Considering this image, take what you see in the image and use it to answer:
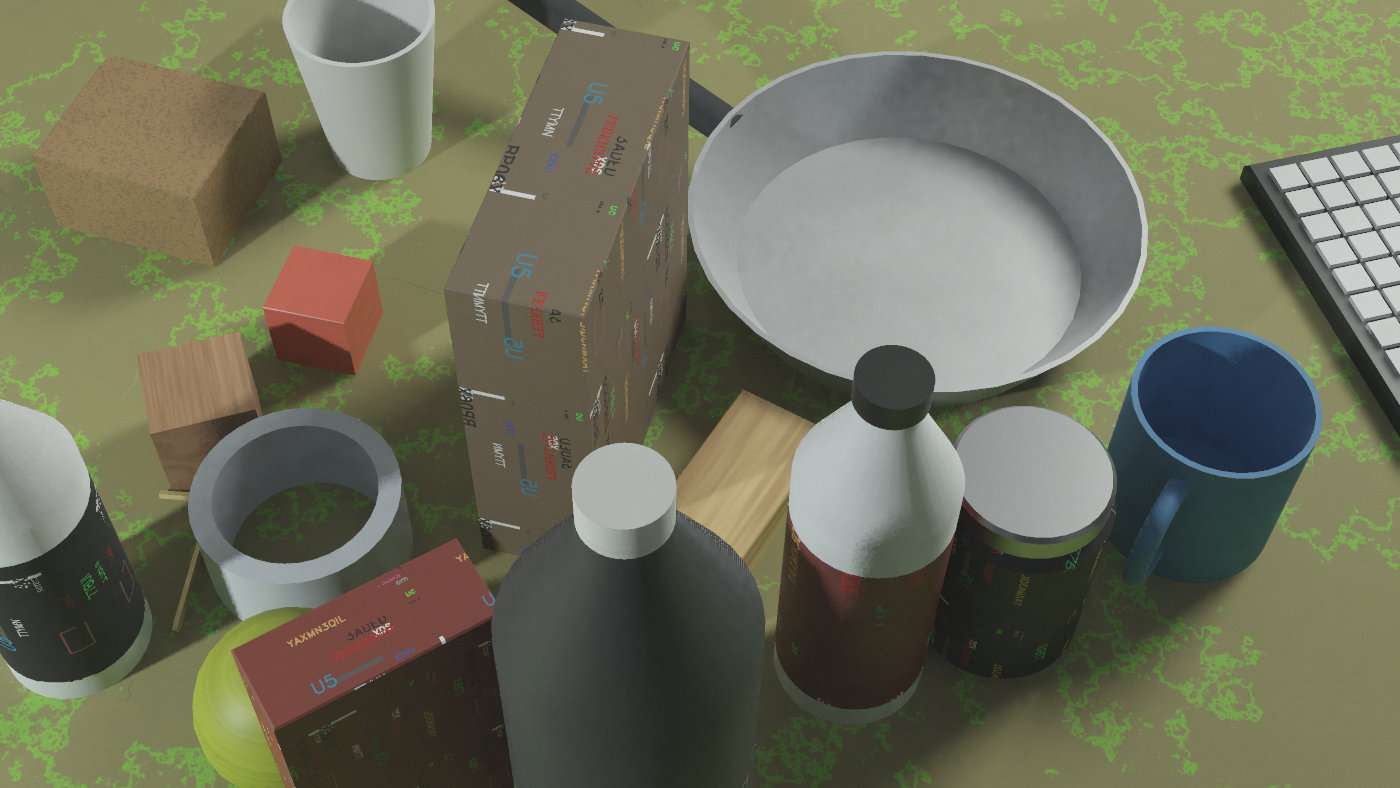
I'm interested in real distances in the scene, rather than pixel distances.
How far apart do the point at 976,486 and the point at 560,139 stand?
227 millimetres

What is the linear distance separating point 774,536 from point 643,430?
0.086m

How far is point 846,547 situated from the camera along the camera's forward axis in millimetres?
702

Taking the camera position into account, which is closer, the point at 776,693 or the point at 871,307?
the point at 776,693

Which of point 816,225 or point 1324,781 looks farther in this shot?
point 816,225

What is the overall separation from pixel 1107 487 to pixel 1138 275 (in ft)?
0.659

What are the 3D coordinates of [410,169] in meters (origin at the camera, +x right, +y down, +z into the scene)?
(-0.163, -0.126, 1.016)

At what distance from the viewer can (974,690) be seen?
0.828 m

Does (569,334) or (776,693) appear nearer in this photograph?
(569,334)

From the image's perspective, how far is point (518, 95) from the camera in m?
1.055

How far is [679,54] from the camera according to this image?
79.6 centimetres

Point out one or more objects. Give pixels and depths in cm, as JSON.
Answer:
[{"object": "pan", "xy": [910, 216], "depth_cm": 99.7}, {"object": "box", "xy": [573, 275], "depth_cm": 71.9}]

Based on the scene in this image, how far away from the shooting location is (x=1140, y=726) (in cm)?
81.8

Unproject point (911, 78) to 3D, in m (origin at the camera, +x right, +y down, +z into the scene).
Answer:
(0.119, -0.178, 1.020)

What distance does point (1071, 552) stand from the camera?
2.458 ft

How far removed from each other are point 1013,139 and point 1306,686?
0.348 metres

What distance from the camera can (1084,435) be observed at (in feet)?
2.524

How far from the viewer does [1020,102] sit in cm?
100.8
